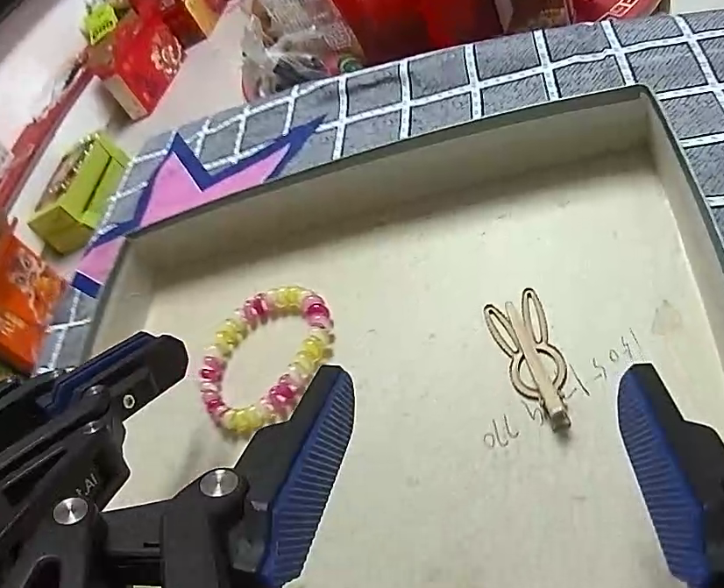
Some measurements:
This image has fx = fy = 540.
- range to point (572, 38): 0.264 m
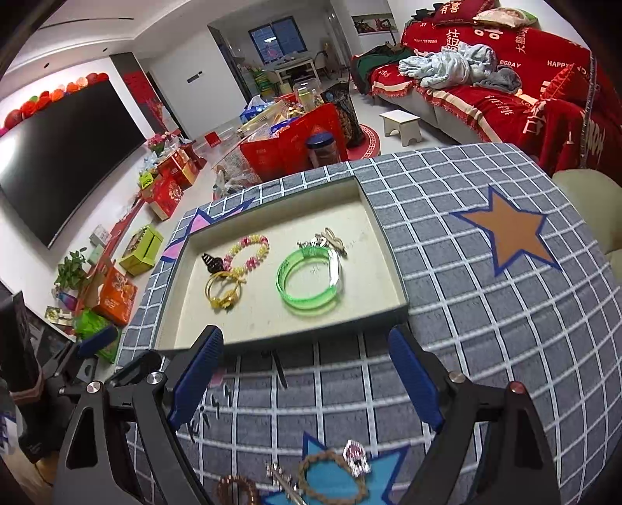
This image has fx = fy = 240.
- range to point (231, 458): 0.167 m
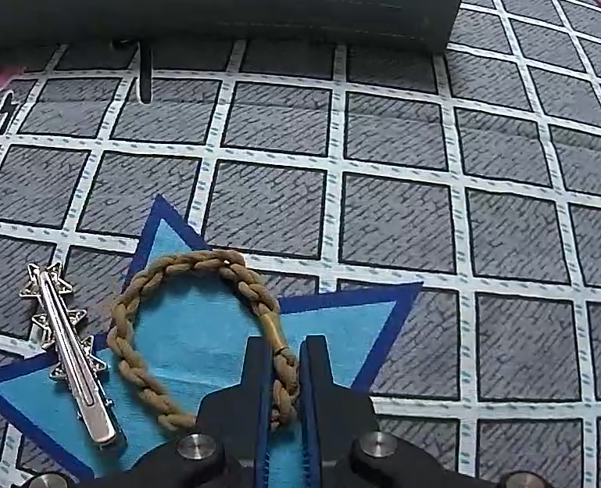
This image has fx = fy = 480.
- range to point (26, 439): 0.115 m
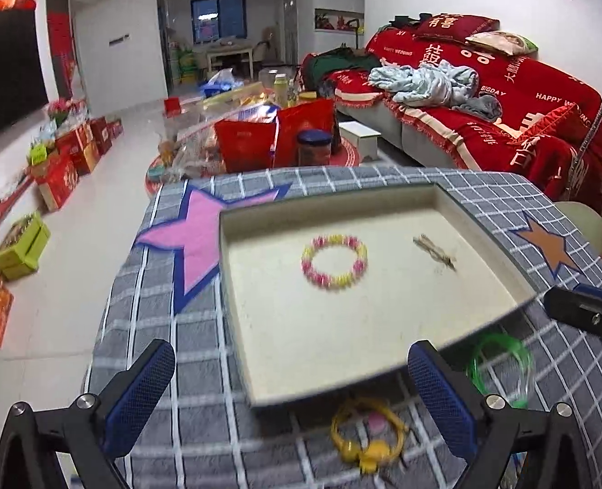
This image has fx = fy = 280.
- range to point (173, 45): 4.097 m
